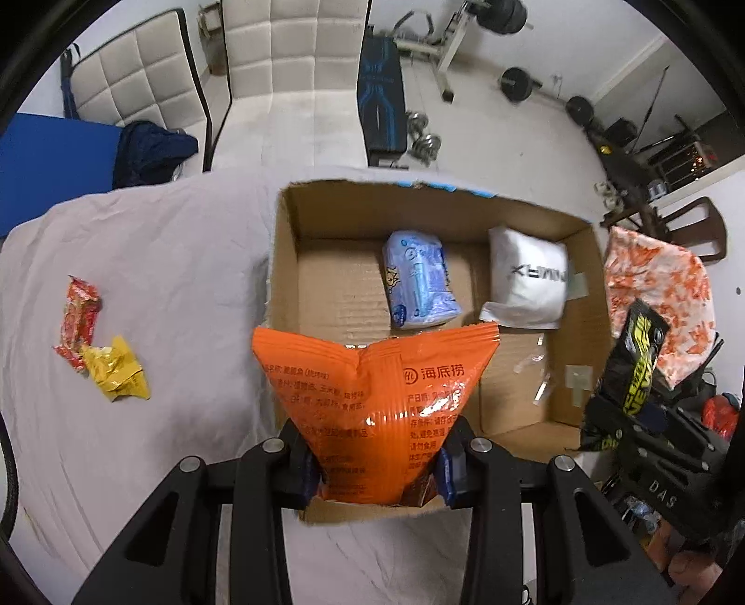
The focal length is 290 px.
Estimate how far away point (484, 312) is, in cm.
29.3
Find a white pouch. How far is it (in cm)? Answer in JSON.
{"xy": [531, 279], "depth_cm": 26.6}
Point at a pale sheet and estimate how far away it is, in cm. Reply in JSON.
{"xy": [163, 261], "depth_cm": 26.3}
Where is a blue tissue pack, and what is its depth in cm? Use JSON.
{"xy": [419, 284], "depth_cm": 26.8}
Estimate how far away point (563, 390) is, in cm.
30.5
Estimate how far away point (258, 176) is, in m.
0.30
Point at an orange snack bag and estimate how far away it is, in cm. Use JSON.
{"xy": [373, 396], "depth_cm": 8.1}
